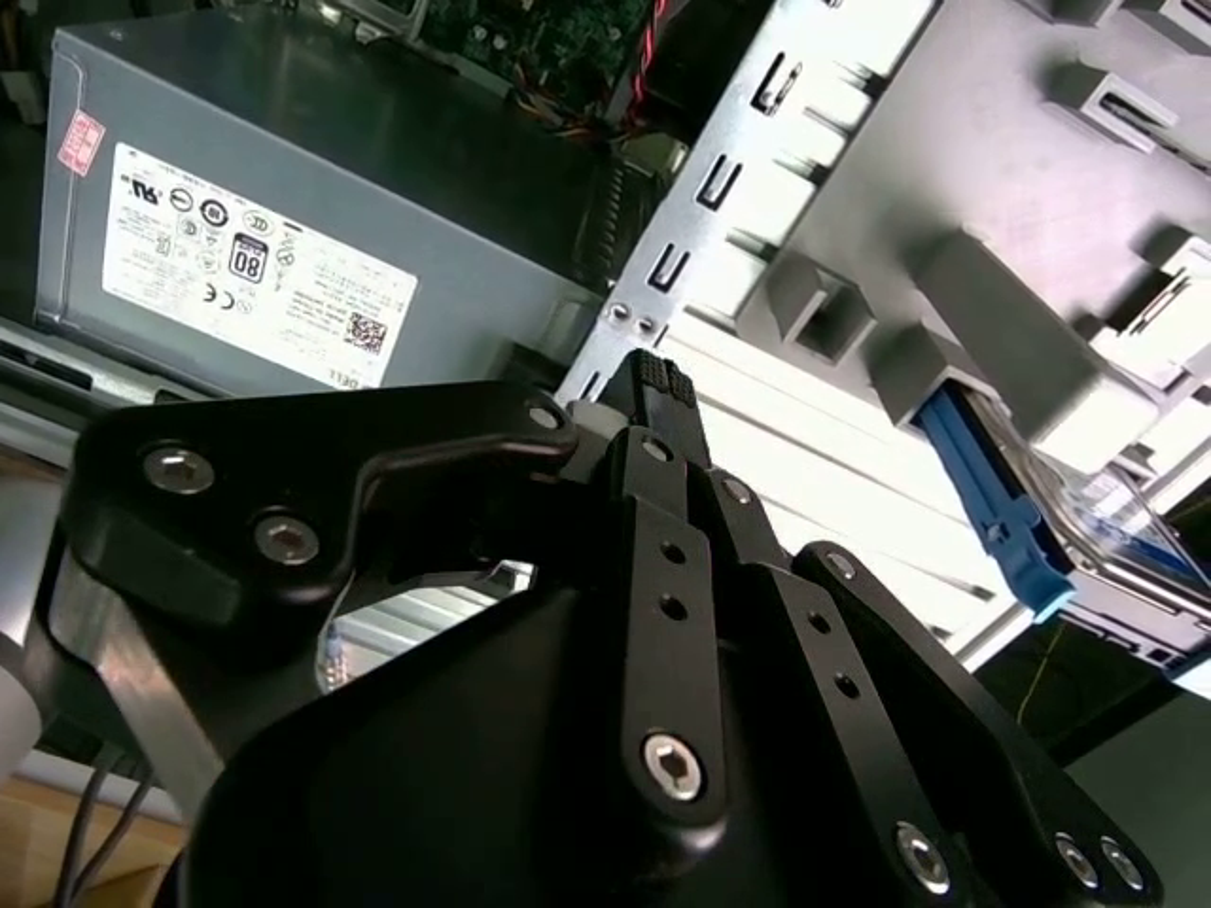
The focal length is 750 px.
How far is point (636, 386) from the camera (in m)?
0.150
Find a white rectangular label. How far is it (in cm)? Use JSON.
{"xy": [199, 256], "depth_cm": 19.4}
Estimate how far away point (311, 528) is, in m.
0.075
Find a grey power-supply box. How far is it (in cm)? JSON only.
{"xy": [288, 209], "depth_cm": 18.6}
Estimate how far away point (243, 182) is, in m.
0.183
